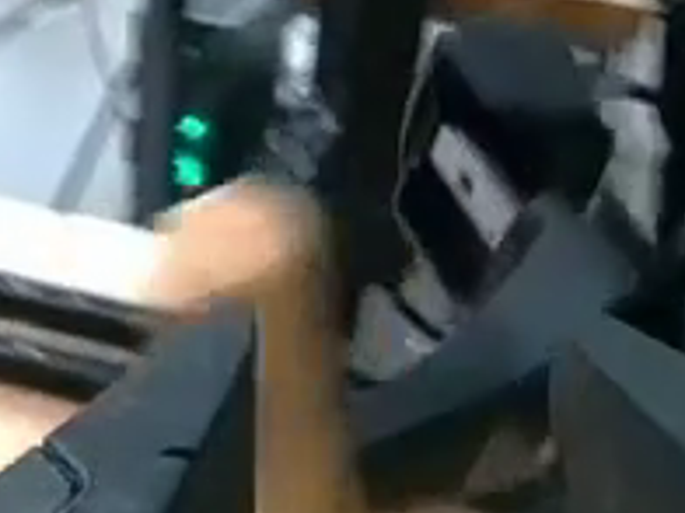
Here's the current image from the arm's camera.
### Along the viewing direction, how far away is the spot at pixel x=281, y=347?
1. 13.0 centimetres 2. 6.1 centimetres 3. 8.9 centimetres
1.

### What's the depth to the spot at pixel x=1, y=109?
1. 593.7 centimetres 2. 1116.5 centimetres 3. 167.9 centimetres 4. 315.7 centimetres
4.

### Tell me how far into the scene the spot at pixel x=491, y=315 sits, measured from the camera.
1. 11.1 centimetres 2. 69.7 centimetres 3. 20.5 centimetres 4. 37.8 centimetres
3.

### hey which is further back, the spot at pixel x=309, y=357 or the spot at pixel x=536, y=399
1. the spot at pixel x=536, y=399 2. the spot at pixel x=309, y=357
1.

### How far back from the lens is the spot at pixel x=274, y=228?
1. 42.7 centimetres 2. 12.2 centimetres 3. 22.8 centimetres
2.

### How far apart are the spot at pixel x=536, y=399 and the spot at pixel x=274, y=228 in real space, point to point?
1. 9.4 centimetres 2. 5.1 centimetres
1.

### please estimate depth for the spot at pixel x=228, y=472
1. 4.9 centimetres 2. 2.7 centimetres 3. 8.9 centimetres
3.

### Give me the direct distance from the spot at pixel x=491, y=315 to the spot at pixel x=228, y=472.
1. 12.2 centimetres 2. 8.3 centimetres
1.

